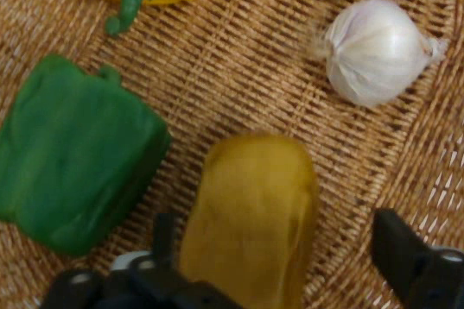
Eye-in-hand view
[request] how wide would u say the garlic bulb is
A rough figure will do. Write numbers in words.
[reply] five centimetres
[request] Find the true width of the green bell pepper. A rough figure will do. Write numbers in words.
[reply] seven centimetres
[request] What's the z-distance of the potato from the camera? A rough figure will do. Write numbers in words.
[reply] twenty-one centimetres
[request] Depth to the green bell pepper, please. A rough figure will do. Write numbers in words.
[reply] twenty-two centimetres
